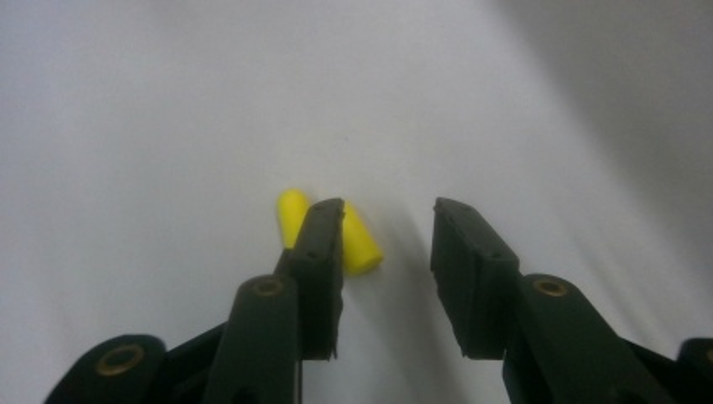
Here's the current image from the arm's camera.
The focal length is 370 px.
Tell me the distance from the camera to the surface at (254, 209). Around 12.5 centimeters.
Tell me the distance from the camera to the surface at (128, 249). Around 12.2 centimeters.
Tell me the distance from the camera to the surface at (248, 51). Around 14.4 centimeters.
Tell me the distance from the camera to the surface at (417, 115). Around 13.5 centimeters.
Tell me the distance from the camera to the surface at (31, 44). Around 14.6 centimeters.
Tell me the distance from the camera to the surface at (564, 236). Around 12.1 centimeters.
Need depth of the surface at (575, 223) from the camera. Around 12.2 centimeters.
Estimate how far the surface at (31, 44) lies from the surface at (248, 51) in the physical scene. Around 8.8 centimeters.
